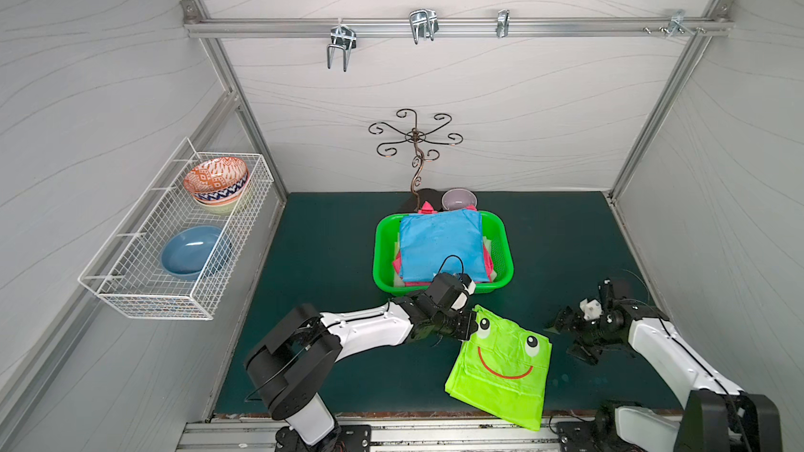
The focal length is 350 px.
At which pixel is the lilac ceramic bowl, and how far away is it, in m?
(452, 199), 1.157 m
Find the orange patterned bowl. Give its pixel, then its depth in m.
(214, 181), 0.747 m
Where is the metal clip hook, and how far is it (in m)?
(424, 22), 0.774 m
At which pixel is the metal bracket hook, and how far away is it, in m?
(676, 22), 0.778 m
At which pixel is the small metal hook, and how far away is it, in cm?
(503, 26), 79.3 cm
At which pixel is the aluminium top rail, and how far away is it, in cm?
(673, 25), 78.4 cm
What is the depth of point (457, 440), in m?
0.770
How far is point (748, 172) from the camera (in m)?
0.749
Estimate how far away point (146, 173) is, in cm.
67.3
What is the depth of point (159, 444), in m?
0.700
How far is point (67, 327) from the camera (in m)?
0.506
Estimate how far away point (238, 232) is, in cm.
68.7
